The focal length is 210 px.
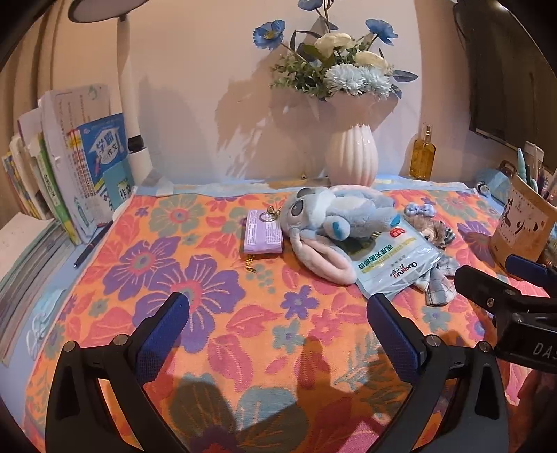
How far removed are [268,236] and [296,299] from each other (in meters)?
0.077

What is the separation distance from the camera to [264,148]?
413 mm

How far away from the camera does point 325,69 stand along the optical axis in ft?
0.852

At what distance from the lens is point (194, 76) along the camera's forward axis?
31.6cm

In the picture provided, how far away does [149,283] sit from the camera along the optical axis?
0.201m

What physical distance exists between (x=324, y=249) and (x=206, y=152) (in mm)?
340

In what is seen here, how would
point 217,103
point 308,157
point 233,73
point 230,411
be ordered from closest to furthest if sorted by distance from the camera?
point 230,411 < point 233,73 < point 217,103 < point 308,157

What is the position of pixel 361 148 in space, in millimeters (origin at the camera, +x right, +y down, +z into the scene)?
(132, -130, 293)

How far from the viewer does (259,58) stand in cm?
30.5

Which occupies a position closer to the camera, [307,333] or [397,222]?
[307,333]

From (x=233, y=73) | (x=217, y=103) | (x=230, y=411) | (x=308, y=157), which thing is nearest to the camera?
(x=230, y=411)

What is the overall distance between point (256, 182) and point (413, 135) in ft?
1.246

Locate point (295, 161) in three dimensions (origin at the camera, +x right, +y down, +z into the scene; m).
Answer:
(0.040, -0.148, 0.430)

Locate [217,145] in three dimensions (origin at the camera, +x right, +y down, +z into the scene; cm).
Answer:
(-12.1, -18.0, 40.3)

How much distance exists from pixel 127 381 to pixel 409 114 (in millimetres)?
562

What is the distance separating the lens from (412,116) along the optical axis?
36.0cm

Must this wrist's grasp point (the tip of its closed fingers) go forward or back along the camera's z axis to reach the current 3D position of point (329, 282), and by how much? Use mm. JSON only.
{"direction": "forward", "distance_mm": 65}

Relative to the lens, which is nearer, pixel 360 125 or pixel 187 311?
pixel 187 311

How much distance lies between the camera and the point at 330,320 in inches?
6.38

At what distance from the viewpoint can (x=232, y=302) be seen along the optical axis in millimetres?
182

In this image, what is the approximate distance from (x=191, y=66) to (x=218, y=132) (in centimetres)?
15.9

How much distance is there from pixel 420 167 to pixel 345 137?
258 mm

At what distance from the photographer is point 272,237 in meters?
0.227

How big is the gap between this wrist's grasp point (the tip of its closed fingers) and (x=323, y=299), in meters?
0.070

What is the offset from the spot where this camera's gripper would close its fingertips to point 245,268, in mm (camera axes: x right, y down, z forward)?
(-32, 2, 87)

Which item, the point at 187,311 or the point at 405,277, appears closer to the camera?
the point at 187,311

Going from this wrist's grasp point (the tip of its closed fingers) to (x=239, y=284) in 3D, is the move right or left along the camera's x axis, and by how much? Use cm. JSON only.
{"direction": "left", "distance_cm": 3.5}
